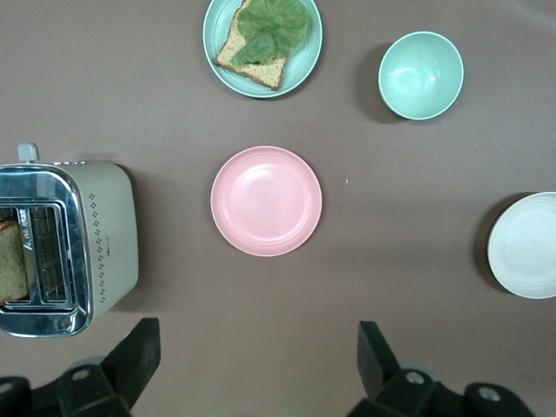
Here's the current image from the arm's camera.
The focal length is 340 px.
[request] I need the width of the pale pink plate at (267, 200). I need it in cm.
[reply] I'd estimate 20.2 cm.
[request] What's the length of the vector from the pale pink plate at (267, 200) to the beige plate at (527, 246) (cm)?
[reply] It's about 48.2 cm.
